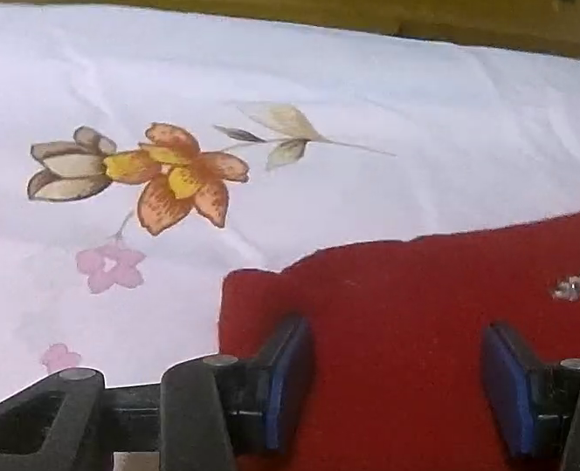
Prompt: Where along the depth axis is the spot at pixel (29, 180), counting from the camera?
Response: around 8.1 inches

Prompt: How far from the camera would you say the spot at pixel (256, 78) is?
Response: around 10.8 inches

Prompt: What's the camera's distance to the spot at pixel (28, 242)?
Response: around 7.3 inches

Prompt: how far away is the spot at pixel (196, 20) from the spot at pixel (28, 242)
Response: around 6.7 inches

Prompt: What's nearer the camera in this picture, the spot at pixel (196, 20) or the spot at pixel (303, 209)?
Response: the spot at pixel (303, 209)

Prompt: I want to know how far the spot at pixel (245, 106) is from the camera.
Response: around 10.0 inches

